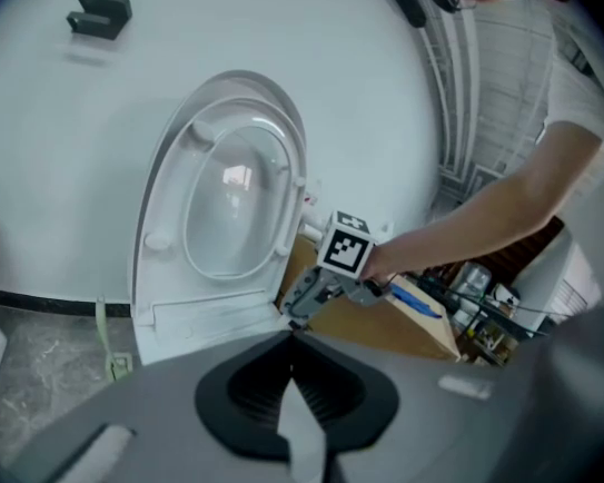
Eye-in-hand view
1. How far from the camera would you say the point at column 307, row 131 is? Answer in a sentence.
Measured from the camera, the point at column 307, row 131 is 696 millimetres away.
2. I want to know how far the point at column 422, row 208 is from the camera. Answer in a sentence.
Along the camera's viewing axis, the point at column 422, row 208 is 2870 millimetres out.
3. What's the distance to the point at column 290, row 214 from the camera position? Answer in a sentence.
The camera sees the point at column 290, row 214 at a depth of 452 millimetres.
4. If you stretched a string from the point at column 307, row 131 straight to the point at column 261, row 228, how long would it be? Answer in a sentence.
The estimated distance from the point at column 261, row 228 to the point at column 307, row 131 is 548 millimetres.
